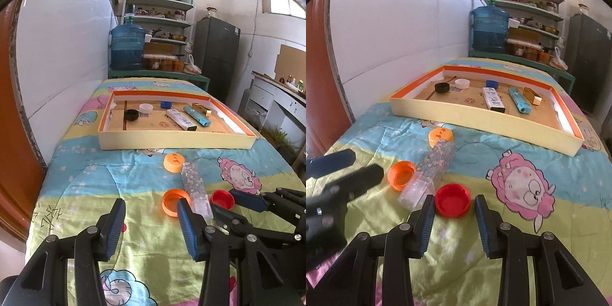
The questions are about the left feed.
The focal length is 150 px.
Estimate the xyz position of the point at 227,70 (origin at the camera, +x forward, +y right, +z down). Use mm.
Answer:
(1772, 1151, -1313)

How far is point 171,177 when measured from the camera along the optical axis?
7.21 inches

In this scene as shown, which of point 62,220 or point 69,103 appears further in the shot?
point 69,103

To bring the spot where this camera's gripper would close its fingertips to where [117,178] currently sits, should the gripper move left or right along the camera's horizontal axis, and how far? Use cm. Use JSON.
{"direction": "left", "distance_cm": 4.4}

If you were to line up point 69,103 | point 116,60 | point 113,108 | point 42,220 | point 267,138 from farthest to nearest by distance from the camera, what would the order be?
point 267,138
point 116,60
point 113,108
point 69,103
point 42,220

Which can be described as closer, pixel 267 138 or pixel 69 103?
pixel 69 103

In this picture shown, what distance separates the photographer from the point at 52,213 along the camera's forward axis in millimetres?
123

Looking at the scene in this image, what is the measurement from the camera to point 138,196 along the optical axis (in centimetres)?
15.7

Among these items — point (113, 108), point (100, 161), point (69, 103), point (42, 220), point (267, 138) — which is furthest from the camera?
point (267, 138)

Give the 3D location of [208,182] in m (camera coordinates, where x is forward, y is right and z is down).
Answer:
(0.181, 0.075, 0.039)

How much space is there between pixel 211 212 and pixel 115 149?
16.0 cm

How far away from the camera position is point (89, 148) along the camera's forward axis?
0.215 metres

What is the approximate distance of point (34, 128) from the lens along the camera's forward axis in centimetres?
15.3

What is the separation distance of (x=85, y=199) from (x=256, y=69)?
2460mm

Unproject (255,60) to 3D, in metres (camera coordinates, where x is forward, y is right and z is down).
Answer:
(1.419, 1.518, -1.420)

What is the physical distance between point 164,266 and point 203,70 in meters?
2.237

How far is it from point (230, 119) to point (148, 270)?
0.361 metres

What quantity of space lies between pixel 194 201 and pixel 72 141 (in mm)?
219

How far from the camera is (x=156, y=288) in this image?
0.081 metres

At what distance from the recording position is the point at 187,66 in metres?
1.033

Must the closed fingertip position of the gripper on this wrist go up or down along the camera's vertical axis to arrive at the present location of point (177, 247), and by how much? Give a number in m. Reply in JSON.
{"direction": "down", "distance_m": 0.044}

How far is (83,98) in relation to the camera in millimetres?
378

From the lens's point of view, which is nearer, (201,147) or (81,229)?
(81,229)

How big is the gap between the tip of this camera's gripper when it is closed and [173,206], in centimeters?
3.2

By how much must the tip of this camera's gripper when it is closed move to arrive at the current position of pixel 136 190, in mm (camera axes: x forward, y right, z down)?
(36, -19, -2)

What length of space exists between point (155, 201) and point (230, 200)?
0.299ft

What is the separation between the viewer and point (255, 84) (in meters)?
1.106
